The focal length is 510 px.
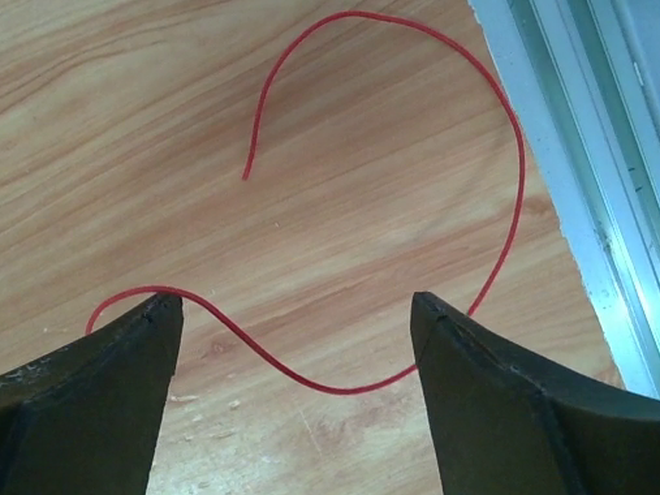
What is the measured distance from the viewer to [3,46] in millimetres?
181

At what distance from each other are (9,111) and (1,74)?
0.01 m

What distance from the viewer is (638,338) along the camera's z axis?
227mm

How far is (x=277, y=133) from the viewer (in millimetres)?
194

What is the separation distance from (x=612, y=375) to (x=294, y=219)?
5.93 inches

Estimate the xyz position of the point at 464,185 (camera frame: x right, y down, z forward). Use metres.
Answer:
(0.053, -0.024, 0.203)

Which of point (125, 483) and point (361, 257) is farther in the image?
point (361, 257)

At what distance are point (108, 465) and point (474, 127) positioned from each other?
6.62 inches

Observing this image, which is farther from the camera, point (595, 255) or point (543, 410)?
point (595, 255)

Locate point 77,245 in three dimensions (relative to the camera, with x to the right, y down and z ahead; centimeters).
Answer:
(-10.2, -0.1, 19.7)

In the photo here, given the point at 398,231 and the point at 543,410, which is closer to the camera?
the point at 543,410

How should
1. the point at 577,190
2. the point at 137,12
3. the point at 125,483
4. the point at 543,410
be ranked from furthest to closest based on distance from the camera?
the point at 577,190
the point at 137,12
the point at 125,483
the point at 543,410

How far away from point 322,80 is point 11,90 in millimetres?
120

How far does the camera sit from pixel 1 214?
19.3 cm

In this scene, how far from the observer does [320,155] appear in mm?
197

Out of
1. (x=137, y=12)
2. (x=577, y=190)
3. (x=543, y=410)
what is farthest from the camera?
(x=577, y=190)

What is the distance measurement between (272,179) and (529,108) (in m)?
0.10

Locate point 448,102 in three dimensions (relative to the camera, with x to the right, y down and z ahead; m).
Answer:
(0.045, -0.056, 0.196)

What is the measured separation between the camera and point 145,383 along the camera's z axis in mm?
116

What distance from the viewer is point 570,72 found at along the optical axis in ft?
0.67

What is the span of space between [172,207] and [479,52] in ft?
0.43

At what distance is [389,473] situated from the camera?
225 mm

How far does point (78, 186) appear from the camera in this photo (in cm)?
19.3
